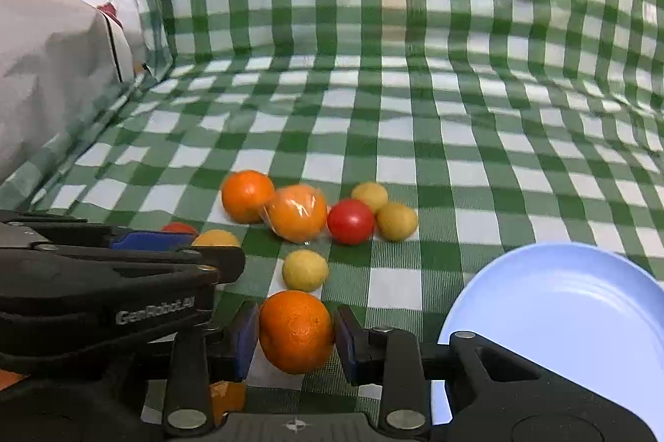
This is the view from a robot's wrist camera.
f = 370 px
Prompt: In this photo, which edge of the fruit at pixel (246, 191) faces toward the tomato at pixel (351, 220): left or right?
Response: right

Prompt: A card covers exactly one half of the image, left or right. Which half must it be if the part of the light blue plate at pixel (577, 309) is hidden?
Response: right

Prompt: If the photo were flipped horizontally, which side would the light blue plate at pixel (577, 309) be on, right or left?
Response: left

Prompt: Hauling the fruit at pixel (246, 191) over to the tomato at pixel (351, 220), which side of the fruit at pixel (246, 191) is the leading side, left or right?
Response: right

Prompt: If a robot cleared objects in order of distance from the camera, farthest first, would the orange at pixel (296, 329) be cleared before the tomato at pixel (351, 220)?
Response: no

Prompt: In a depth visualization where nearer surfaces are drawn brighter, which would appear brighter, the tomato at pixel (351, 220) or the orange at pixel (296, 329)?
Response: the orange

